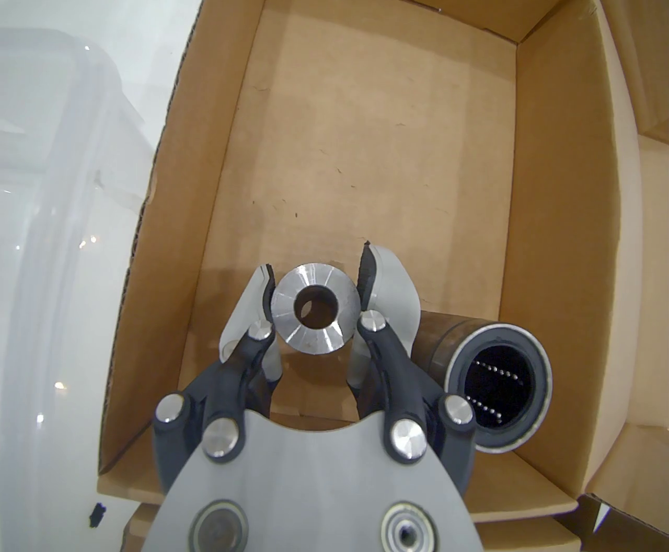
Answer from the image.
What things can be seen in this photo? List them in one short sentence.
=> A two-fingered gripper, a shiny metal ring, a dark cylinder with rows of small balls inside, a cardboard box and a clear plastic container are in view.
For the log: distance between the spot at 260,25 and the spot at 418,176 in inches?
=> 5.9
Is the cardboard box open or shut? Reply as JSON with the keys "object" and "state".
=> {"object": "cardboard box", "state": "open"}
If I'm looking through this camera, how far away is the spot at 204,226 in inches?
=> 5.6
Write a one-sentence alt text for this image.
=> A robotic gripper with its fingers on either side of a silver metal ring above a cardboard box that also holds a dark hollow cylinder.
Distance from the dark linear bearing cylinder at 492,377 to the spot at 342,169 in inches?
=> 5.6
